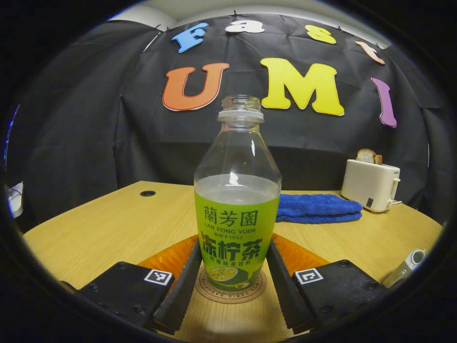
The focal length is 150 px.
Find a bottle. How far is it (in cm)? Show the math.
Position in the image: (236, 175)
Edges: (194, 195), (279, 191)
Apparent size = sqrt((279 - 194)^2 + (195 - 191)^2) = 85 px
Real size ≈ 5.4 cm
Distance = focal length * real size / apparent size = 150 * 5.4 / 85 = 9.5 cm
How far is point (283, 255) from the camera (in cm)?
9.7
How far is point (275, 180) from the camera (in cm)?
9.4
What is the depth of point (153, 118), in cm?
52.4
